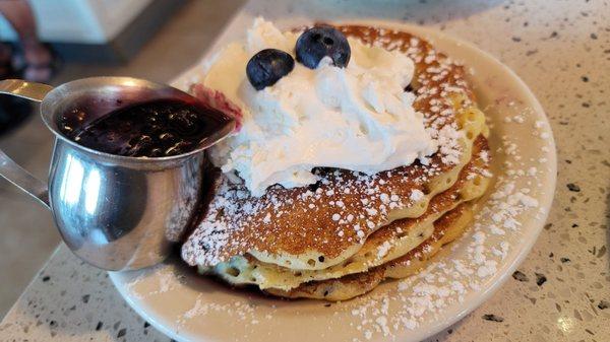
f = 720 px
**Question:** How far is the whipped cream from where the picture was taken? Report lengths in inches. Digits only.
**Answer:** 10.2

**Question:** Report the depth value at the blueberry compote. Report lengths in inches. Digits only.
**Answer:** 9.9

**Question:** Say the depth of the pancake at (x=344, y=191). Report lengths in inches. Digits only.
**Answer:** 10.0

**Question:** Give me the depth of the blueberry at (x=322, y=47). Report lengths in inches. Digits only.
**Answer:** 10.4

**Question:** Quick one: depth of the point at (x=425, y=226)? Report lengths in inches. Digits only.
**Answer:** 10.0

